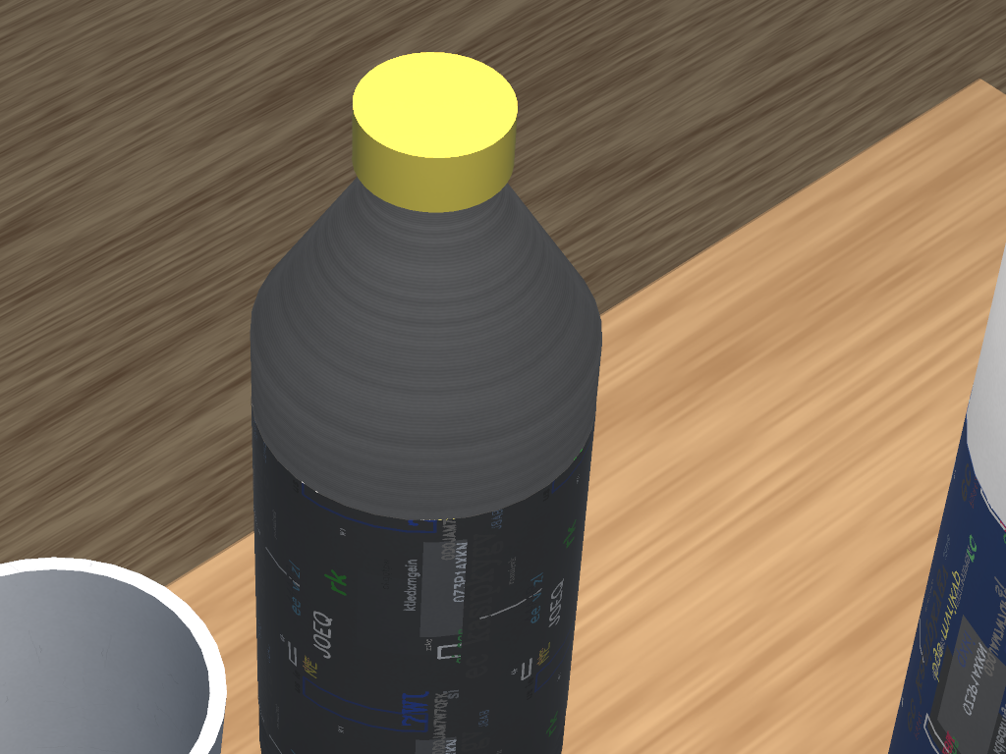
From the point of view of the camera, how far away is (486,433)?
537 millimetres

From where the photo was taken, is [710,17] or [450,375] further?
[710,17]

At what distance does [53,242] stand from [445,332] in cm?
133.5

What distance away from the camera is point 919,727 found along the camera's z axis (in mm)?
550

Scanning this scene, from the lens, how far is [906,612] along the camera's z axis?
0.68 m

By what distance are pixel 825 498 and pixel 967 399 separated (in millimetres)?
53

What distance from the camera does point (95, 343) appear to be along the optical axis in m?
1.77

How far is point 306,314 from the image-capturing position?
0.54 meters

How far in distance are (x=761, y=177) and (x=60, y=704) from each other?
139.5cm

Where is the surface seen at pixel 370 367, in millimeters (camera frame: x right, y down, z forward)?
(-25, -2, 533)

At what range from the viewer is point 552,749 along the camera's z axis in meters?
0.63

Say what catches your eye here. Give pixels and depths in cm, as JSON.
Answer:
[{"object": "bottle", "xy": [421, 441], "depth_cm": 53.6}]

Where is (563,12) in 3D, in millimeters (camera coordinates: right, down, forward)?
(43, -258, 2027)

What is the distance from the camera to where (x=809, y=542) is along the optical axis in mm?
698

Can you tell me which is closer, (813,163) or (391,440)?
(391,440)

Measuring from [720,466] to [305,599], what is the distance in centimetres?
16.7

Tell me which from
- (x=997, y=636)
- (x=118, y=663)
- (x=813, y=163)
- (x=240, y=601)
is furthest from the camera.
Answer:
(x=813, y=163)

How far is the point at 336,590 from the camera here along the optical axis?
57.0cm
